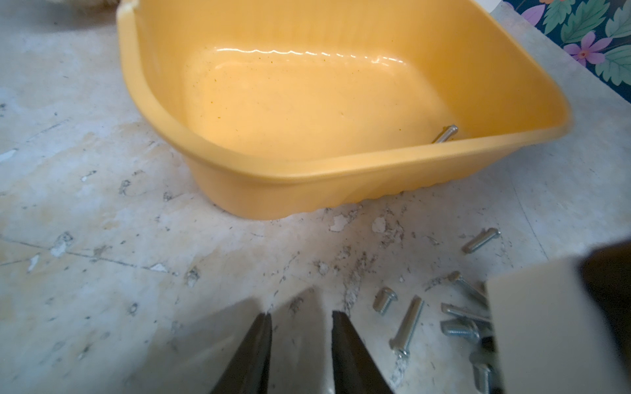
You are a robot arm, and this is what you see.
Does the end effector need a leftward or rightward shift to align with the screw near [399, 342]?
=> right
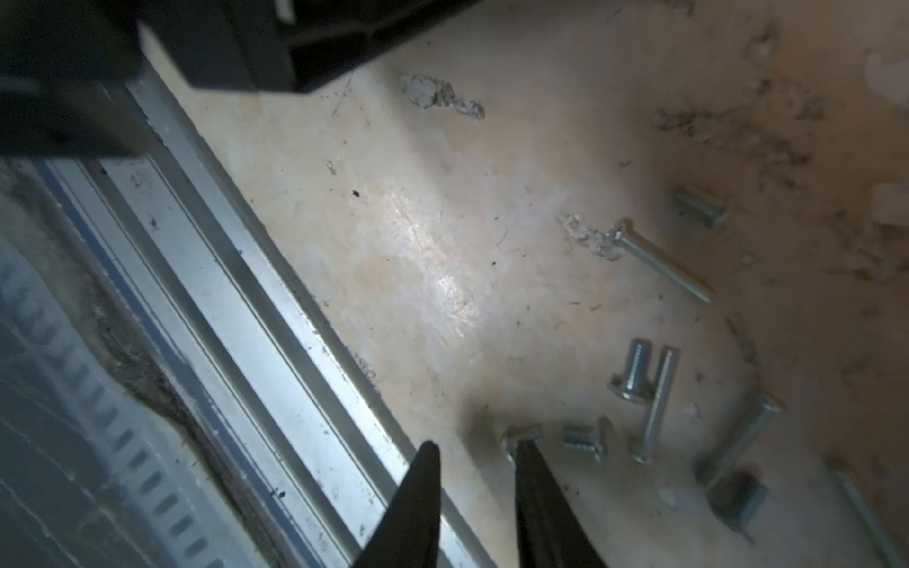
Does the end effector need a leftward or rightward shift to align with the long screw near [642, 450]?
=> right
